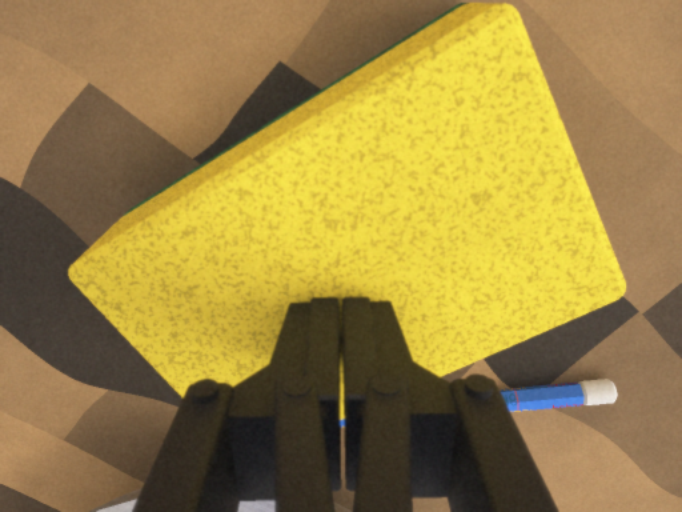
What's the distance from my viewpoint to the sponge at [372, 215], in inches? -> approx. 4.1 in
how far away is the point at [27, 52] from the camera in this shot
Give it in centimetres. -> approx. 12.6 cm
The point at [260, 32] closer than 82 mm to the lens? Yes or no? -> no
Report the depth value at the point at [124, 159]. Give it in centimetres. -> approx. 13.8 cm
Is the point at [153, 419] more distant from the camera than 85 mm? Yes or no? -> yes
